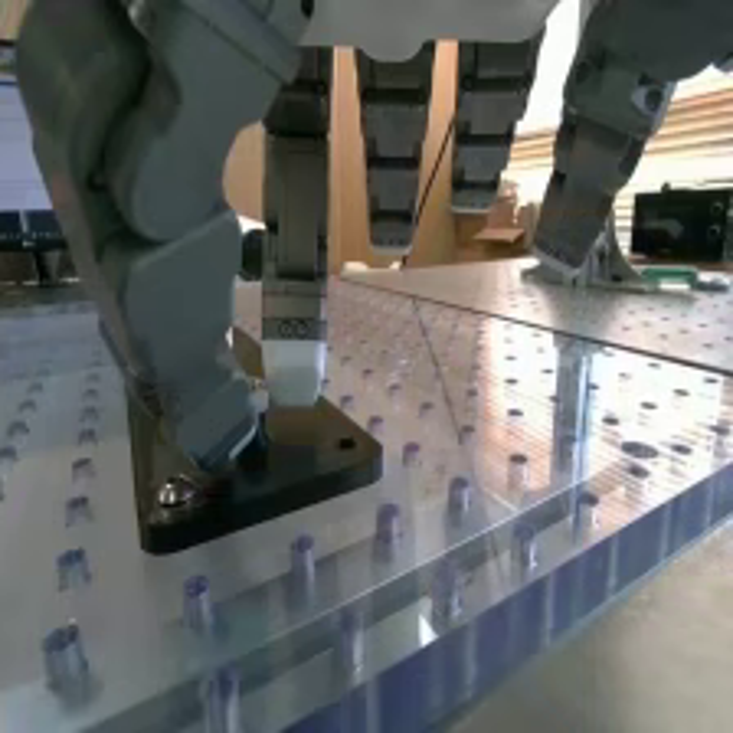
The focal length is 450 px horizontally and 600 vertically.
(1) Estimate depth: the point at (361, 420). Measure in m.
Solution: 0.175 meters.
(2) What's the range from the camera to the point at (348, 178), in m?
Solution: 2.890 meters.
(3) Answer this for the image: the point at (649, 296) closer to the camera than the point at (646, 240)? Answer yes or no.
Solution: Yes.
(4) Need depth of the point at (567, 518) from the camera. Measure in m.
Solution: 0.117 meters.
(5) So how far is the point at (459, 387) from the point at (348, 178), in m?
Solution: 2.842 meters.
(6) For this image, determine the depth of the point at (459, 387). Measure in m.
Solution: 0.205 meters.
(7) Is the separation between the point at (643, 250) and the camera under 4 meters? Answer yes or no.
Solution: Yes.
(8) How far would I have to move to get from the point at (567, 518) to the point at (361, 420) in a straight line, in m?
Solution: 0.081 meters.
